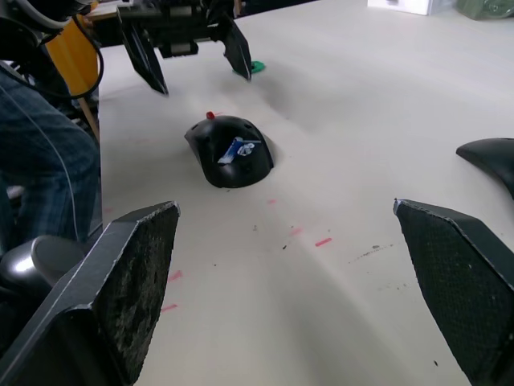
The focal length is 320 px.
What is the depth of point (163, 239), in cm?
8.8
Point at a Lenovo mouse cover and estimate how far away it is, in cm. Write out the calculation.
Location: (230, 150)
Edge pixels: (201, 166), (261, 135)
Span in the image = sqrt((261 - 201)**2 + (166 - 135)**2) = 68 px
True span ~ 5.6 cm
Distance from the camera = focal length * true span / span in the image = 320 * 5.6 / 68 = 26.4 cm
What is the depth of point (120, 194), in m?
0.27
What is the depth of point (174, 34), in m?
0.27
